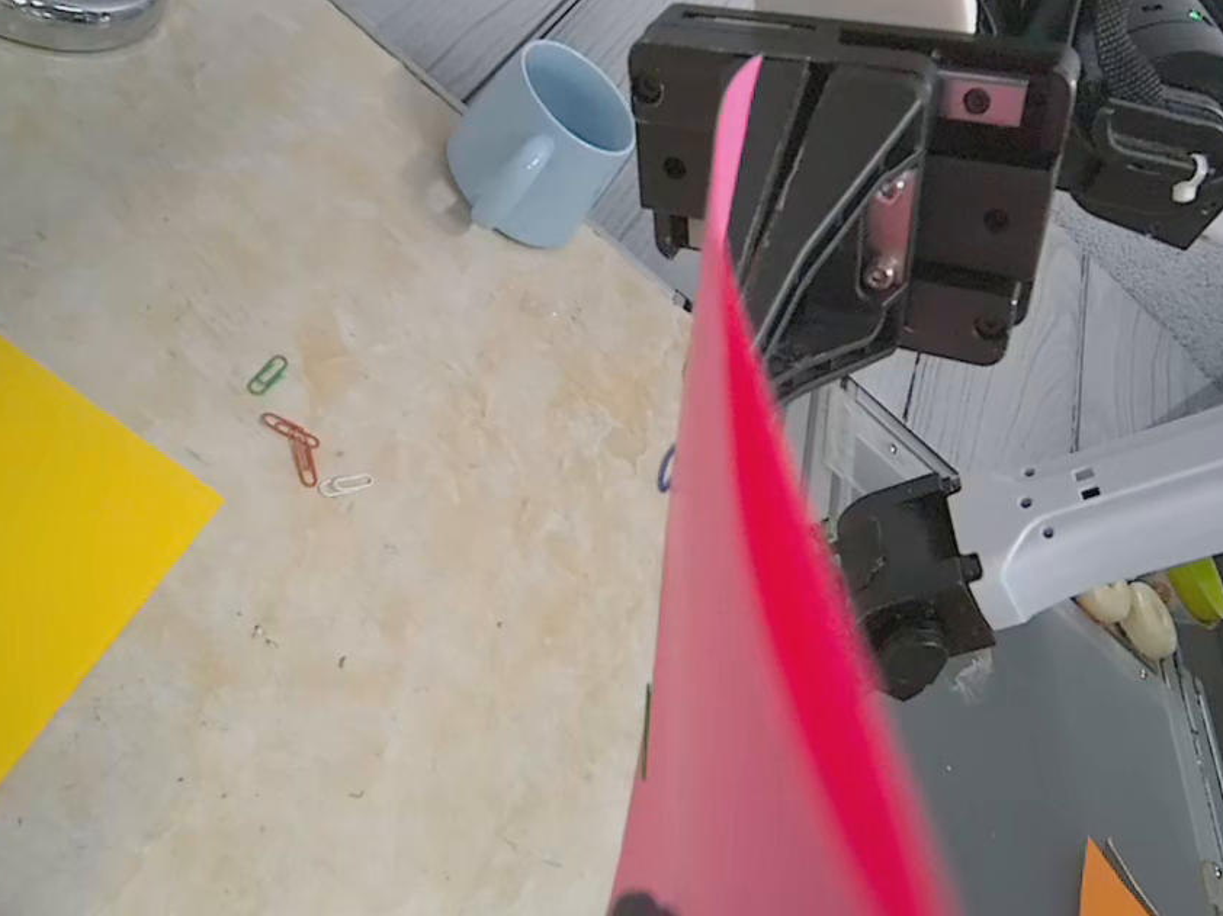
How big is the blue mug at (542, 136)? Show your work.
True size ≈ 12.5 cm
Edge pixels: (481, 224), (593, 66)
Size in the image = √((593 − 481)² + (224 − 66)²) = 194 px
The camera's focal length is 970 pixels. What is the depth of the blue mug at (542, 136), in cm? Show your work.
Distance from the camera = focal length × true size / size in the image = 970 × 12.5 / 194 = 62.5 cm
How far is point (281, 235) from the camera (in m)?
0.508
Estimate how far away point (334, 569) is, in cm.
43.0
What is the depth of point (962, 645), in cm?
49.7
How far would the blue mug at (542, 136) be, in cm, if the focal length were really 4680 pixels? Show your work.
Distance from the camera = focal length × true size / size in the image = 4680 × 12.5 / 194 = 301.5 cm
